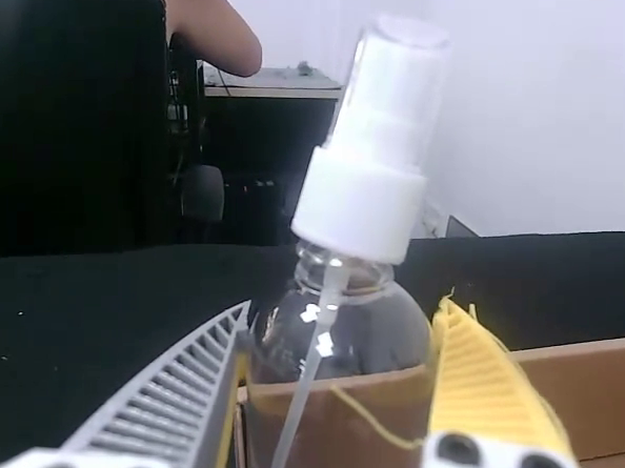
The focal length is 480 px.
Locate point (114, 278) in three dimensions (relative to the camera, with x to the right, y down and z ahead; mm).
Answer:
(-122, 27, 296)

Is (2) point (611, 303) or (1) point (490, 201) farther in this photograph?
(1) point (490, 201)

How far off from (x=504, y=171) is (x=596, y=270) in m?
0.902

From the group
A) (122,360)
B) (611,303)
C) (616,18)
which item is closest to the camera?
(122,360)

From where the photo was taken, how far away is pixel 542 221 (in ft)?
3.506

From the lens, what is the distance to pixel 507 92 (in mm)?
1146

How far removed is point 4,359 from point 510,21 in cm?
121.2

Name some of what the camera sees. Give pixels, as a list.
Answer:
- capped bottle [341, 328]

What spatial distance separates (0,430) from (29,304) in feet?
0.297

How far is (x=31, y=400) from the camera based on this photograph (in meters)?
0.206

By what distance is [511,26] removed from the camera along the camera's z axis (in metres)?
1.113

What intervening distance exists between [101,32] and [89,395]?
0.456 meters

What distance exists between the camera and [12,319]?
0.254m

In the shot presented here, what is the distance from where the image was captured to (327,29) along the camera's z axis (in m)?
1.883

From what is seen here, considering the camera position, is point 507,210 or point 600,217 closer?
point 600,217

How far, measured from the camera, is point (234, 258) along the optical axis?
1.073 ft

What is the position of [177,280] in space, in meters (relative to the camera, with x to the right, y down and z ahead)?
(-0.084, 0.029, 0.297)

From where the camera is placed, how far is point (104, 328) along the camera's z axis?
0.825ft
